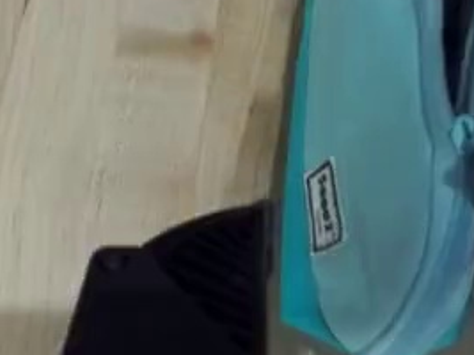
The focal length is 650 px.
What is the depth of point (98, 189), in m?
0.295
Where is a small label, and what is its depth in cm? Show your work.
Position in the image: (325, 220)
Opposite edges: (317, 169), (329, 250)
Span in the image = √((329 - 317)² + (250 - 169)²) = 82 px
True span ≈ 3.4 cm
Distance from the camera = focal length · true span / span in the image = 650 · 3.4 / 82 = 27.0 cm
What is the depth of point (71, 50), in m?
0.314
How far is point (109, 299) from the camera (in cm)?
14.9
